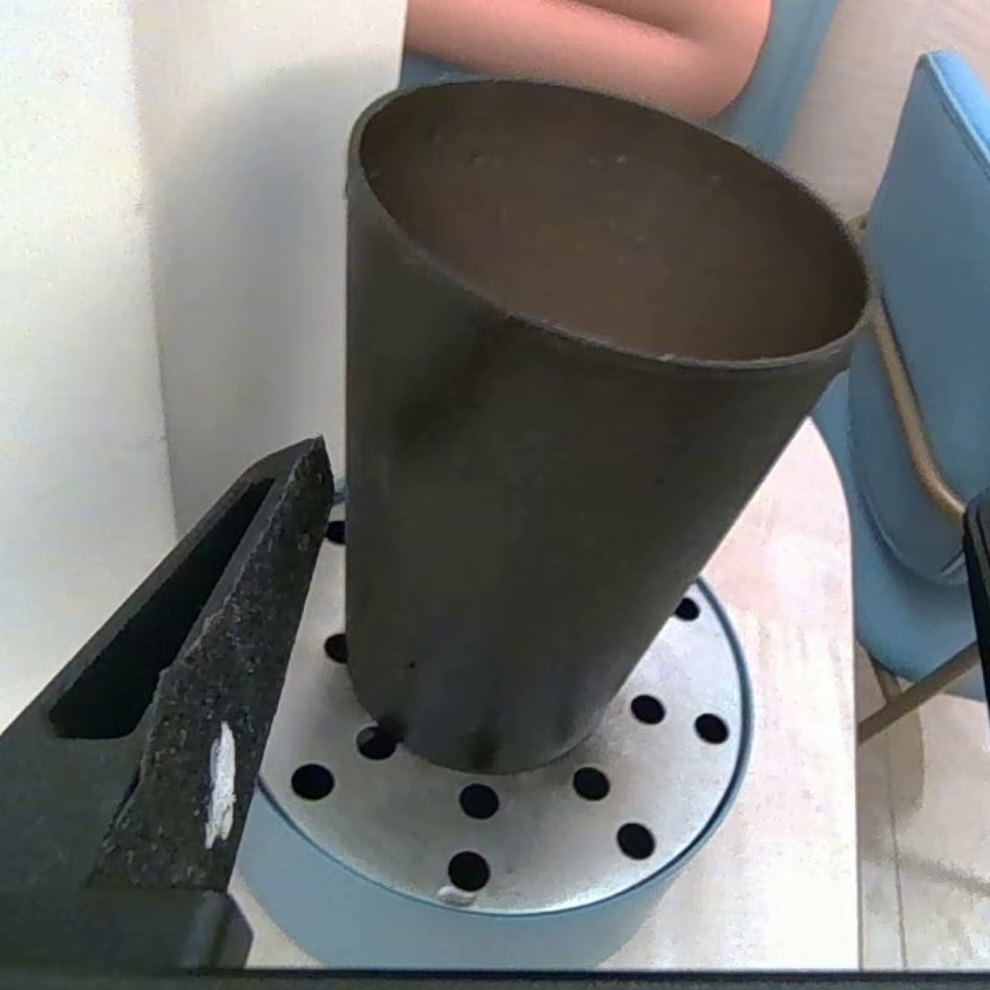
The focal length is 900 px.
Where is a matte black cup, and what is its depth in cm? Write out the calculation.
Location: (605, 279)
Edges: (607, 96), (607, 704)
Apparent size = 704 − 96 = 608 px
True size ≈ 10.8 cm
Distance = focal length × true size / apparent size = 900 × 10.8 / 608 = 16.0 cm
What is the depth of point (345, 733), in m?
0.180
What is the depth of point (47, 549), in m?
0.136
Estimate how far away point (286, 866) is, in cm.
17.7
